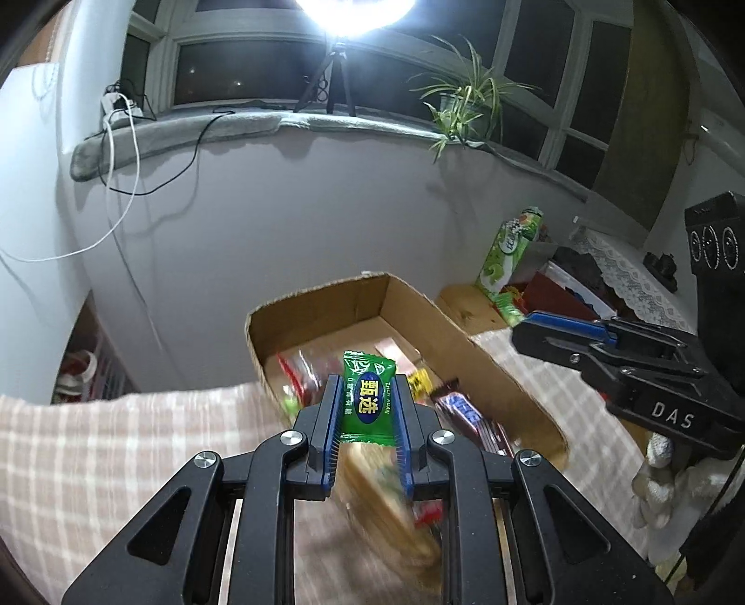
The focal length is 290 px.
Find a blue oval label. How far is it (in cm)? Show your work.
Position in the image: (368, 389)
Edge pixels: (353, 397), (383, 397)
Size in pixels = 383 - 353 = 30 px
Actual size ~ 1.2 cm
Distance = focal length * actual size / size in pixels = 290 * 1.2 / 30 = 11.6 cm
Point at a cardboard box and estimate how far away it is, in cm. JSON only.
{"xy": [335, 318], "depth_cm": 29.3}
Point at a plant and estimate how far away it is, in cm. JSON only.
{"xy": [474, 93], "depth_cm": 44.3}
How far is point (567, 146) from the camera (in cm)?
143.1
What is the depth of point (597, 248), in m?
0.872
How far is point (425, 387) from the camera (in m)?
0.254
